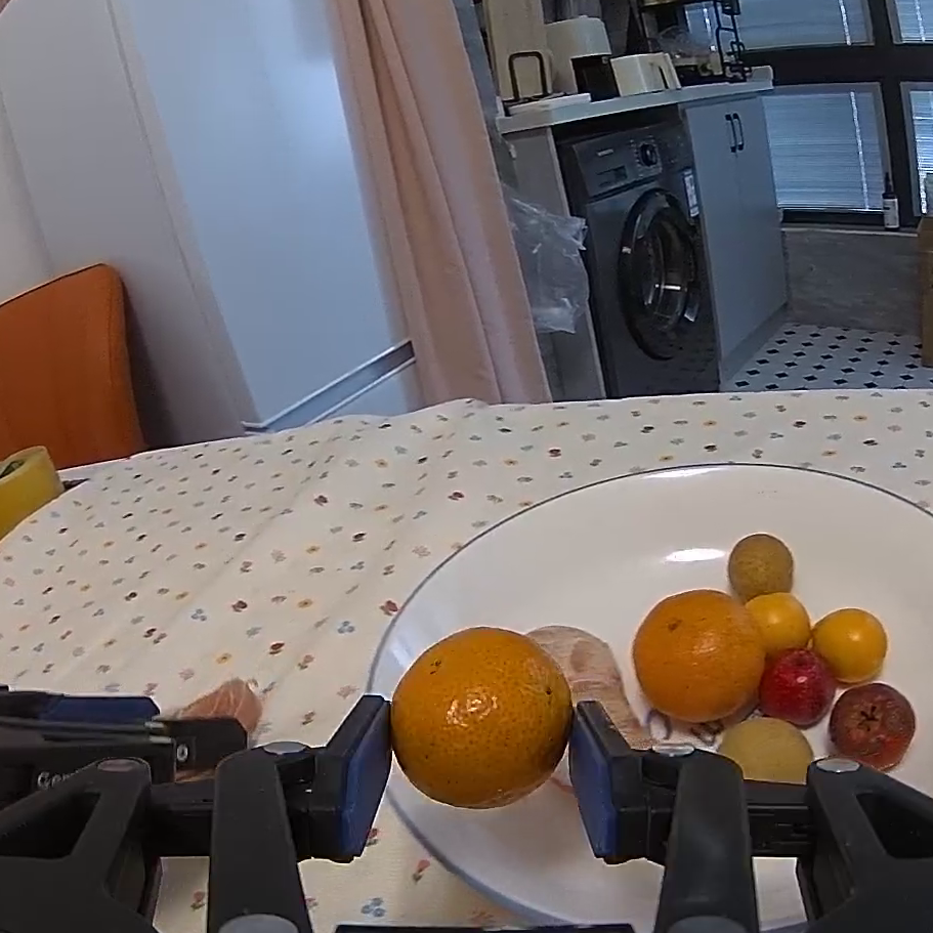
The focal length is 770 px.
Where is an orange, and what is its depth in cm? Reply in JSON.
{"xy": [481, 719], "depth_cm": 12.6}
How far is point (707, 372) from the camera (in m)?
2.06
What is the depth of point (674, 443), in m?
0.41
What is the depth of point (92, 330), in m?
1.01
